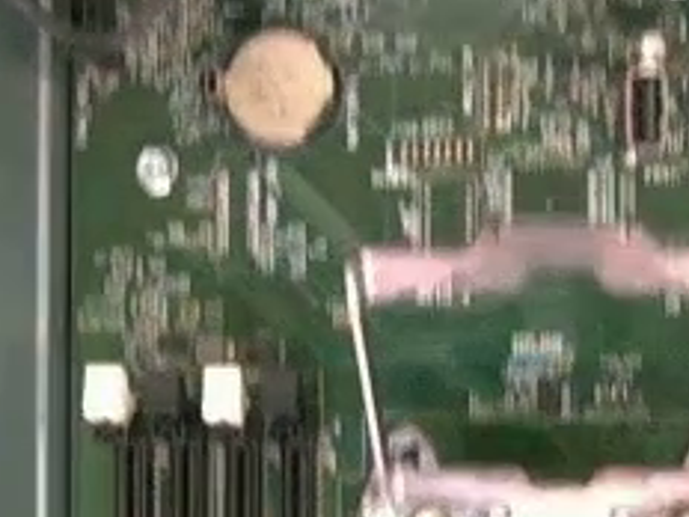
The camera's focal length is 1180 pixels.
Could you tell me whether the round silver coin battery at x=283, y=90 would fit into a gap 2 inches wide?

yes

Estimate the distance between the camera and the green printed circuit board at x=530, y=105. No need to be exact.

approx. 8 inches

